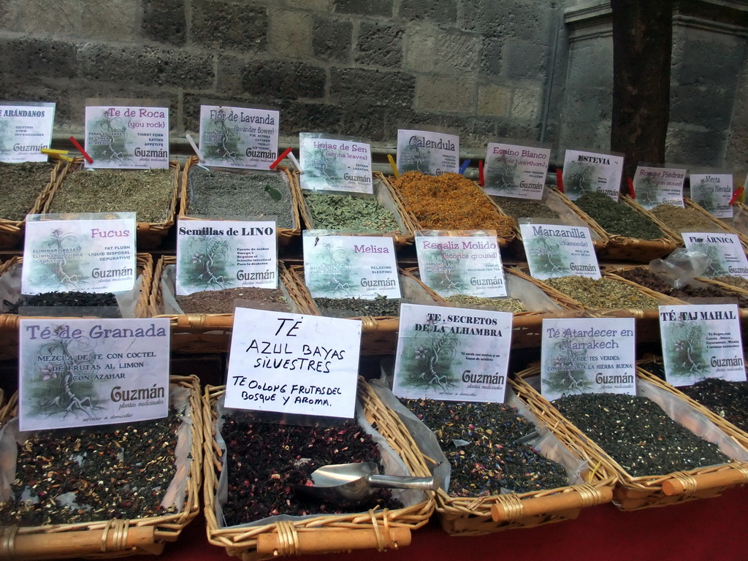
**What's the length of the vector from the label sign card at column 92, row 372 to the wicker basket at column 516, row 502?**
Somewhere around 65cm.

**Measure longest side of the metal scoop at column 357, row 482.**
19cm.

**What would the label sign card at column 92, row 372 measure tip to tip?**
23cm, roughly.

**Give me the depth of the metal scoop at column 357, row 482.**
95cm, roughly.

